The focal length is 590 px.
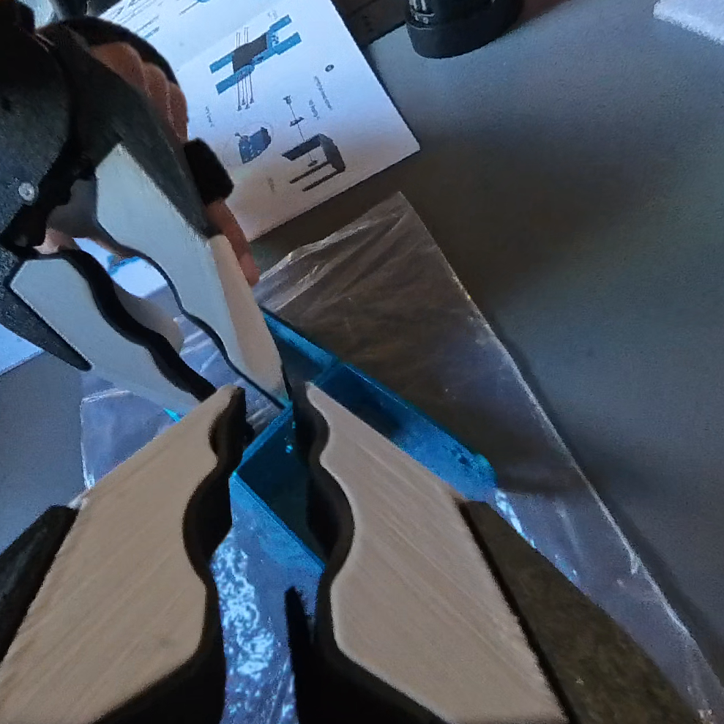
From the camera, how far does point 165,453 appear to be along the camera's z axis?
0.101 m

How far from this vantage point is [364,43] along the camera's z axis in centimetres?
37.1

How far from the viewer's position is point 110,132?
0.620 feet

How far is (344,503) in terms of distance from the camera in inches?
3.70

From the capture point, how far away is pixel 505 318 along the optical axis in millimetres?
228

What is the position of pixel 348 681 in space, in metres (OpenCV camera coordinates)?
(-0.002, 0.038, 0.065)

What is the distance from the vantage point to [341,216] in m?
0.293

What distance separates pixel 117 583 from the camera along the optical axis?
72 millimetres

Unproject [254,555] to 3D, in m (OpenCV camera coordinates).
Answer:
(-0.040, 0.070, 0.199)

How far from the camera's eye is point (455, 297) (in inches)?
9.48

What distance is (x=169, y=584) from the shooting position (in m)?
0.073
